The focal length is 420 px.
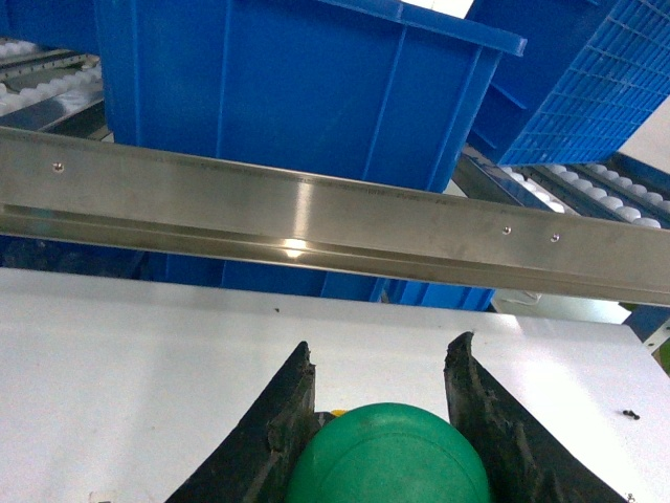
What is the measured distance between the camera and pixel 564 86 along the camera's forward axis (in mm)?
562

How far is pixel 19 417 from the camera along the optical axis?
0.323 metres

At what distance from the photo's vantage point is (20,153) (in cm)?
31.8

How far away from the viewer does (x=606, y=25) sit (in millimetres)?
511

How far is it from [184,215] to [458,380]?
325 mm

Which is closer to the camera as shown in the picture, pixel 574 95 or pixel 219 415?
pixel 219 415

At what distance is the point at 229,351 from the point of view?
1.342ft

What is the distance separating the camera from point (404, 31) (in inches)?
12.53

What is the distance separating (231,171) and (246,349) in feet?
0.579

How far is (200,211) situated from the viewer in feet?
1.182

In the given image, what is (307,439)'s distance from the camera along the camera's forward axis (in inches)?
3.24

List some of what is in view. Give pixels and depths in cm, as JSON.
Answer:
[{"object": "large blue tub", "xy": [304, 84], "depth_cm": 33.6}, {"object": "green button", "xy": [387, 456], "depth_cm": 6.8}]

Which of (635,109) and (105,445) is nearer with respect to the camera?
(105,445)

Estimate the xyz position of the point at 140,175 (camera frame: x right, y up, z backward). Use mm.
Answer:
(-162, 66, -337)

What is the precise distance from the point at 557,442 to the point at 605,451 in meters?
0.462

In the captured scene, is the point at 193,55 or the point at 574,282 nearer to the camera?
the point at 193,55

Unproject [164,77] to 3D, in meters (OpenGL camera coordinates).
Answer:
(-0.137, 0.140, -0.322)

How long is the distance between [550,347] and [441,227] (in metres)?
0.253
